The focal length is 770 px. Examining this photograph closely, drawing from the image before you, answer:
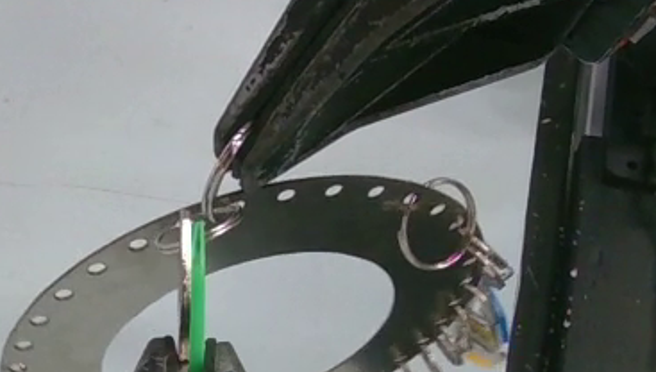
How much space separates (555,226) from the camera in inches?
19.14

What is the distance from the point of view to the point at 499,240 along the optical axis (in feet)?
1.566

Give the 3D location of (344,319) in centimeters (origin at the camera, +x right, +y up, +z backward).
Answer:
(0.8, -7.6, -44.0)

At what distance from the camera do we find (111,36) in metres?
0.544

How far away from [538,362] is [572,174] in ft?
0.419

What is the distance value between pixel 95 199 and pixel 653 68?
0.353 meters

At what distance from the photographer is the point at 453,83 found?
17.8 cm

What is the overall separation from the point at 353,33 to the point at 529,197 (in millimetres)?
372

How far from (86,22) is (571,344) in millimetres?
385

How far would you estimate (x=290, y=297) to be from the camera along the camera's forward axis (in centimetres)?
44.5

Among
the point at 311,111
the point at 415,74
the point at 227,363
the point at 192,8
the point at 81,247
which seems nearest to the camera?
the point at 227,363

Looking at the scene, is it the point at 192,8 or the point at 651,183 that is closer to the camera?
the point at 651,183

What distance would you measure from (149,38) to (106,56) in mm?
33

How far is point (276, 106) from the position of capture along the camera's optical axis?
15.0 cm

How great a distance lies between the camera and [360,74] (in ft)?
0.511

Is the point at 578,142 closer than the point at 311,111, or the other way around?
the point at 311,111

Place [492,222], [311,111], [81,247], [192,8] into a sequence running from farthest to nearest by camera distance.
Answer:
[192,8] > [492,222] > [81,247] > [311,111]

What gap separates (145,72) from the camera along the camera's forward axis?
52.8 cm

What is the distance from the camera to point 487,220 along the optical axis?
0.483 meters

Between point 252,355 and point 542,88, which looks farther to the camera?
point 542,88

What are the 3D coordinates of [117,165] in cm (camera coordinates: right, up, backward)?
(-13.6, 1.4, -48.6)

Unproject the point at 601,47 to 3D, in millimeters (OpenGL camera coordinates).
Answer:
(59, 30, -184)

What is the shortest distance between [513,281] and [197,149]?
209 millimetres
